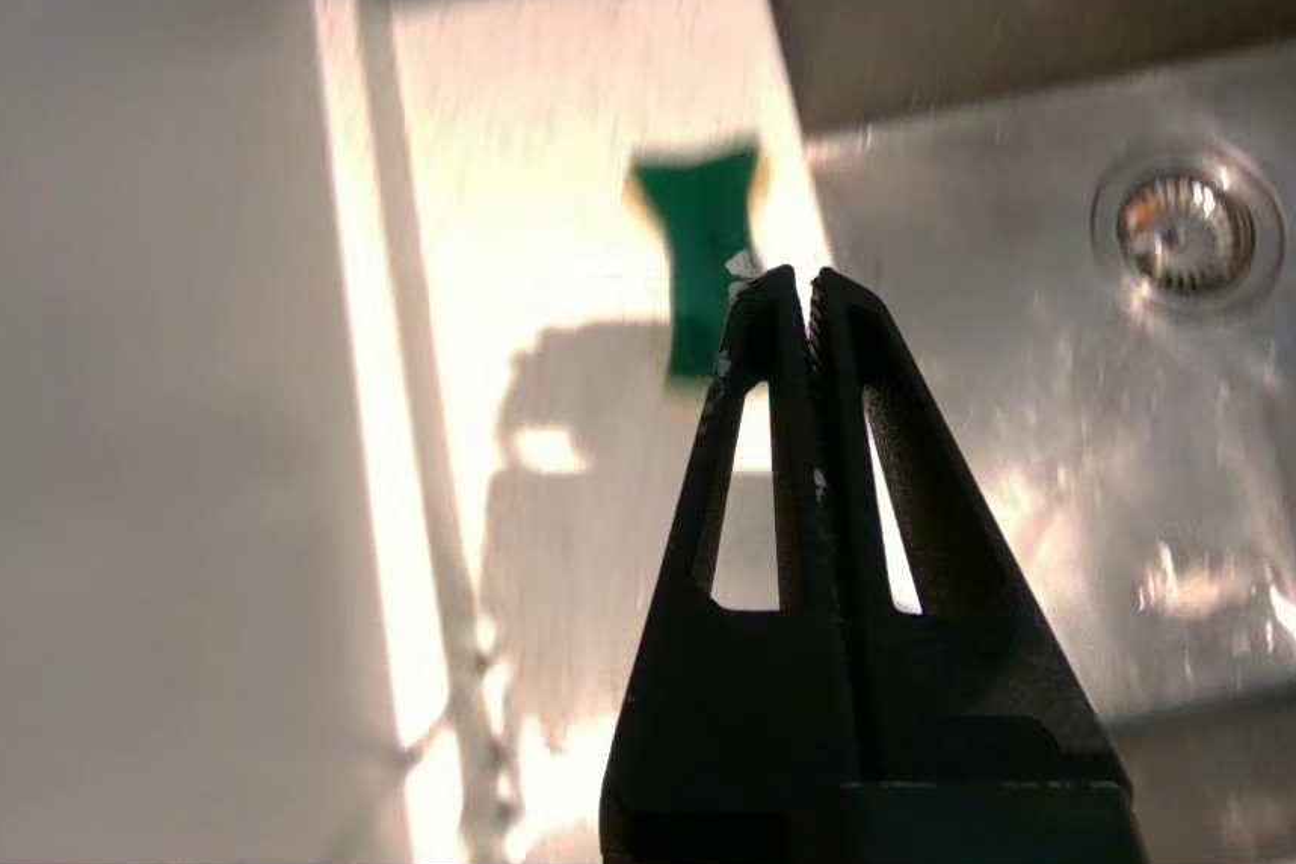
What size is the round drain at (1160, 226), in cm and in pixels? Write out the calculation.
Actual size ≈ 11.6 cm
Endpoints: (1092, 226), (1281, 226)
Size in pixels = 1281 - 1092 = 189 px
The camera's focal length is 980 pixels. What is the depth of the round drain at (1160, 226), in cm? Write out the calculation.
Distance = focal length * actual size / size in pixels = 980 * 11.6 / 189 = 60.1 cm
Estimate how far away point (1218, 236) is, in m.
0.607
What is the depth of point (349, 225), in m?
0.308
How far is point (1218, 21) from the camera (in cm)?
58.4
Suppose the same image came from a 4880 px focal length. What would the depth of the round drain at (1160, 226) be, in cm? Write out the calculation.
Distance = focal length * actual size / size in pixels = 4880 * 11.6 / 189 = 299.5 cm
